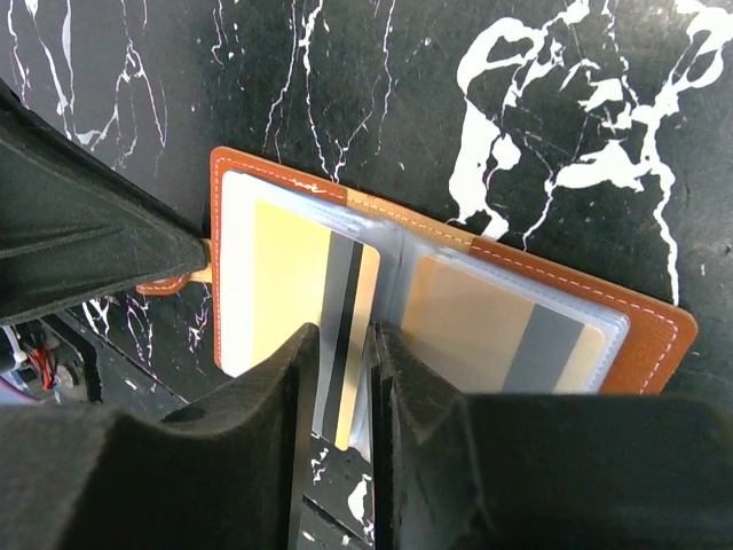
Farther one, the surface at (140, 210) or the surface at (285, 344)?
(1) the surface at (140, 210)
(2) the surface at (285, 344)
1
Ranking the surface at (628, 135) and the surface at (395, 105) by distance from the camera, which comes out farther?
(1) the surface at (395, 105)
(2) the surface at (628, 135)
1
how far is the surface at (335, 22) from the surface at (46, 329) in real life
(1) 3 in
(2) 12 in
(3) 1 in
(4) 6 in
2
